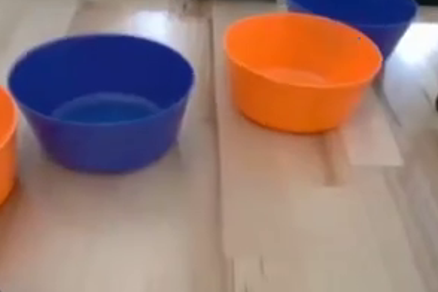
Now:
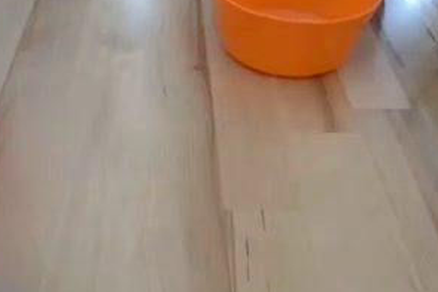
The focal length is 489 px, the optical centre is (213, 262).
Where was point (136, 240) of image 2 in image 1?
[143, 282]
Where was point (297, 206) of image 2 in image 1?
[294, 256]
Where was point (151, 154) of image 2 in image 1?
[161, 201]
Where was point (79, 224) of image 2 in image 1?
[91, 265]
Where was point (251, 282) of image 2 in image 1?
out of view
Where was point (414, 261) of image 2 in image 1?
out of view
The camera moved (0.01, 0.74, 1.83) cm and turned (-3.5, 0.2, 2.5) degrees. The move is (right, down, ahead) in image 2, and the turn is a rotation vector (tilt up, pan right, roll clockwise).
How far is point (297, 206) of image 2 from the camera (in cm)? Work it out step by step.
Same point in image 1: (294, 256)
Lens distortion: small
Without the rotation = (294, 256) rotated by (3.5, -0.2, -2.5) degrees = (291, 223)
Parallax in y = 223 - 206 = 17 px
Pixels from centre = 223 - 262 = -39 px
Depth = (focal length × move down - pixels from centre × move ahead) / parallax = (489 × 0.74 - (-39) × 1.83) / 17 = (361.86 - (-71.37)) / 17 = 433.23 / 17 = 25.5 cm
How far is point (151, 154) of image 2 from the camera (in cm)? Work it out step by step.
Same point in image 1: (161, 201)
Lens distortion: small
Without the rotation = (161, 201) rotated by (3.5, -0.2, -2.5) degrees = (155, 173)
Parallax in y = 173 - 154 = 19 px
Pixels from centre = 173 - 262 = -89 px
Depth = (focal length × move down - pixels from centre × move ahead) / parallax = (489 × 0.74 - (-89) × 1.83) / 19 = (361.86 - (-162.87)) / 19 = 524.73 / 19 = 27.6 cm
